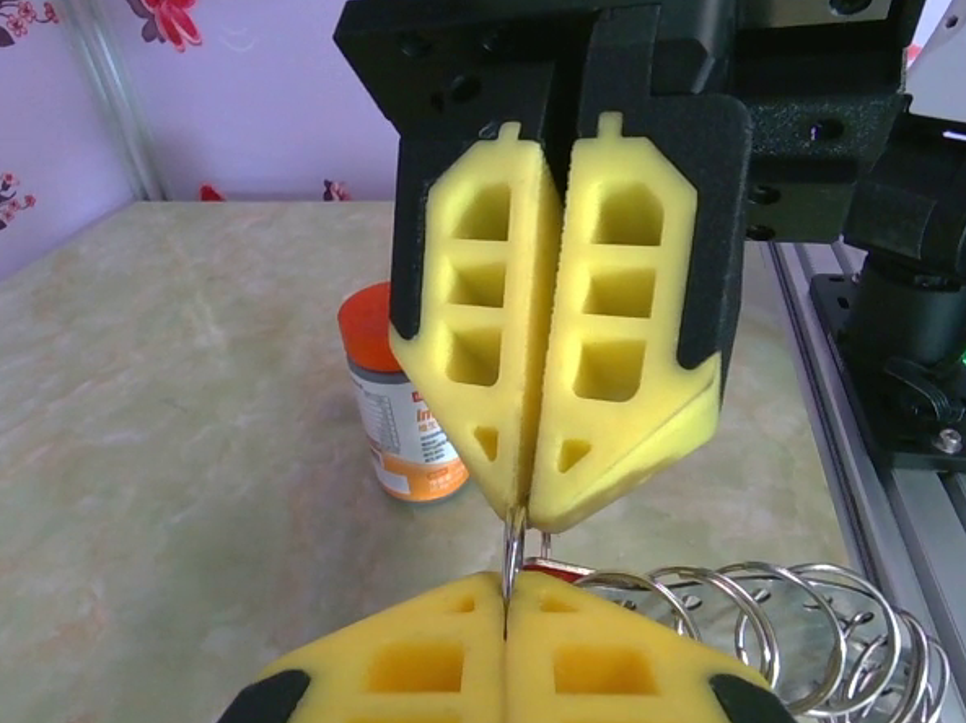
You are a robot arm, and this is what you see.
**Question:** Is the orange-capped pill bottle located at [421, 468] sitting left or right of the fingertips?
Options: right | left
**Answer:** left

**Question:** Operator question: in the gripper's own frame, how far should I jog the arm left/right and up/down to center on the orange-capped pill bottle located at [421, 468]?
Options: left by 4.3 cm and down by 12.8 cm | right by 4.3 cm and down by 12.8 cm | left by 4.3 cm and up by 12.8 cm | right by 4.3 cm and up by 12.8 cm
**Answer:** left by 4.3 cm and down by 12.8 cm

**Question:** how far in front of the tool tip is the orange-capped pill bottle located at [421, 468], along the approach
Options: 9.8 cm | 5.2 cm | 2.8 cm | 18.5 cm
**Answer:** 18.5 cm

